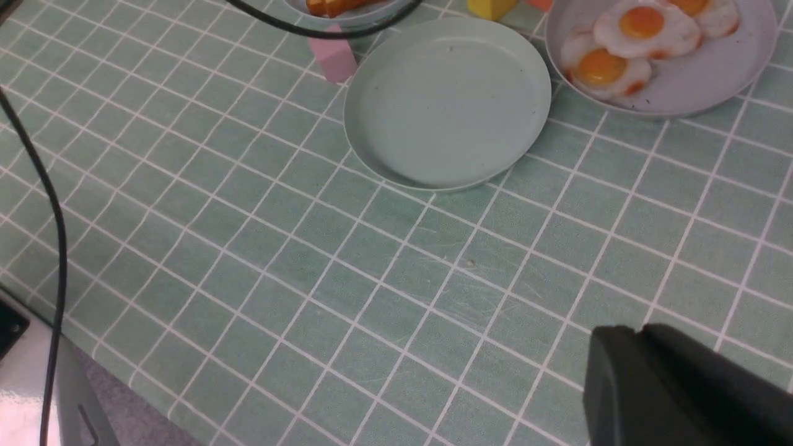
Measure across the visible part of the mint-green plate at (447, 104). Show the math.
Real span ≈ 19.7 cm
Edges: (344, 125), (550, 84)
Apparent span = √((550 - 344)² + (125 - 84)²) = 210 px
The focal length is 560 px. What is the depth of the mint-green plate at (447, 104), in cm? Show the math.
Distance = focal length · real span / apparent span = 560 · 19.7 / 210 = 52.5 cm
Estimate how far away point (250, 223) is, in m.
0.538
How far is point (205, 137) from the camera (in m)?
0.600
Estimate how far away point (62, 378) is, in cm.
50.7
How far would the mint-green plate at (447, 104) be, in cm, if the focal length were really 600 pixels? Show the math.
Distance = focal length · real span / apparent span = 600 · 19.7 / 210 = 56.3 cm
